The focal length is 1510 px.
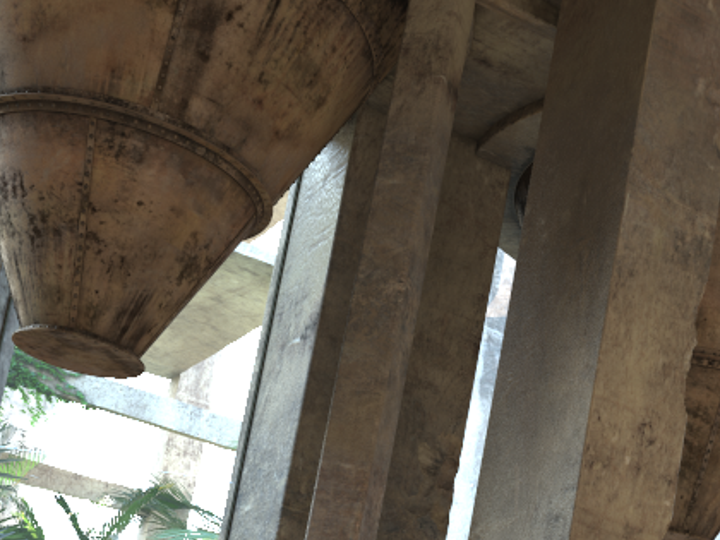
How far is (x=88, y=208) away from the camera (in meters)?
9.51

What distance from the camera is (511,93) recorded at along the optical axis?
11.5 meters

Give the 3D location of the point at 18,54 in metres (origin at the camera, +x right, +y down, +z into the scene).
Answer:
(-1.98, -1.20, 9.59)

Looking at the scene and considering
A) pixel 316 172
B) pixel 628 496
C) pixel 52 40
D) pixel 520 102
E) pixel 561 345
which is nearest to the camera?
pixel 628 496

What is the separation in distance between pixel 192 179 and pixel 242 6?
104cm

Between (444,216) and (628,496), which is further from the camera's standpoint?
(444,216)

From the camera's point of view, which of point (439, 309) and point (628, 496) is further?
point (439, 309)

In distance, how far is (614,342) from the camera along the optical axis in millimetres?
8006

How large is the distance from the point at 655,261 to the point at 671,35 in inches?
51.0

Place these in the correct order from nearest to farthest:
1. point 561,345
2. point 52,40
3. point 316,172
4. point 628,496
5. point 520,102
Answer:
point 628,496 < point 561,345 < point 52,40 < point 520,102 < point 316,172

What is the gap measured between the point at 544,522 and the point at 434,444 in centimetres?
359

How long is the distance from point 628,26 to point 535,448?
2.46 metres

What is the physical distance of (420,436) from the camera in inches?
448

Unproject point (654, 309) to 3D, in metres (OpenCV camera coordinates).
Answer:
(1.58, 0.20, 8.17)

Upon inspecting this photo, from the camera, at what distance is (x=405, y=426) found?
37.2 ft

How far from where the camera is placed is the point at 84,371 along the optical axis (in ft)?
33.4

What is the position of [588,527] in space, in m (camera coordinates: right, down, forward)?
(1.17, 1.29, 7.64)

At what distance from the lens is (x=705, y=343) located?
11.1 metres

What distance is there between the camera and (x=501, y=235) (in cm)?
1351

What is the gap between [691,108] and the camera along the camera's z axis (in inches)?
340

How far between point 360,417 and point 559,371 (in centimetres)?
131

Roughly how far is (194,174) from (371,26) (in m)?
1.56
